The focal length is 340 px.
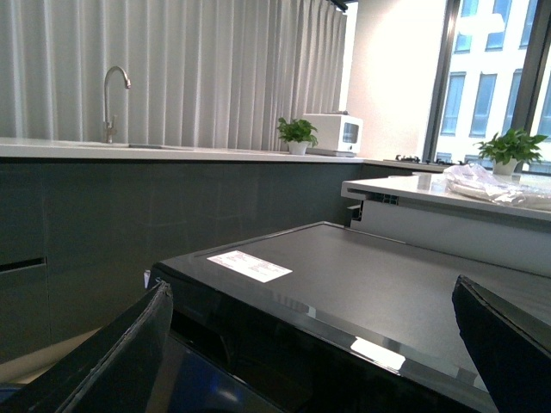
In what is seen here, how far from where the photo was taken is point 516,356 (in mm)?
76

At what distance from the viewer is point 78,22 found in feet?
5.06

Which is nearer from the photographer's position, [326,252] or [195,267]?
[195,267]

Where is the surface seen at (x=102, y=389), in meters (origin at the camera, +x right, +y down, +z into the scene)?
(-0.034, 0.035, 0.067)

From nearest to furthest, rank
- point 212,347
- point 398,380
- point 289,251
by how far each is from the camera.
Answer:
point 398,380 < point 212,347 < point 289,251

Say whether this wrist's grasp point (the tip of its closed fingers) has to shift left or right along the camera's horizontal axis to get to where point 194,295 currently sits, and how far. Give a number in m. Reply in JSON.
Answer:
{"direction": "left", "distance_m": 0.117}

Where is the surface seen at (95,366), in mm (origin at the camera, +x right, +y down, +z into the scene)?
(-35, 31, 66)

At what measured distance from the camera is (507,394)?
80 mm

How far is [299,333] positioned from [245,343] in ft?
0.26

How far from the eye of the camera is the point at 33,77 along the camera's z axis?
1.46 metres

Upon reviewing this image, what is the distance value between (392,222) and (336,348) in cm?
54.4

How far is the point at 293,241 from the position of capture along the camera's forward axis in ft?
2.30

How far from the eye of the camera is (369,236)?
811mm

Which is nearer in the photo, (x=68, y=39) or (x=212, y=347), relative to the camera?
(x=212, y=347)

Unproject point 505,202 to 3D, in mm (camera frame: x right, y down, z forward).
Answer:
(457, -16, 676)

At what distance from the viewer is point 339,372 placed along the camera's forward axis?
32.9 cm

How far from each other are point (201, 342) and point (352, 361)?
0.21 m

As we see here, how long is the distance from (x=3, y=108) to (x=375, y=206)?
152.9cm

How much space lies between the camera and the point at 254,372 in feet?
1.28

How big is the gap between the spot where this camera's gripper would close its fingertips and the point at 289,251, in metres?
0.53

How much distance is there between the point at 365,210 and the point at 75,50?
152.1 cm

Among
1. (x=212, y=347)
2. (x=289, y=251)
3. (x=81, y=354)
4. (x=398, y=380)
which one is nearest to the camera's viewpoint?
(x=81, y=354)

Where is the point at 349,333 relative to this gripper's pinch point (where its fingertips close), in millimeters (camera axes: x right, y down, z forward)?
(70, 106, 258)

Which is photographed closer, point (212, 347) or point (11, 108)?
point (212, 347)

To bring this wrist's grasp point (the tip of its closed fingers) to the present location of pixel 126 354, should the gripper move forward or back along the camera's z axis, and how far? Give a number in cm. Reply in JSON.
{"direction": "back", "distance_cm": 2.5}

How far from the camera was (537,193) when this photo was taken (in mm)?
672

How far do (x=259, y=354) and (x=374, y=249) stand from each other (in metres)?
0.39
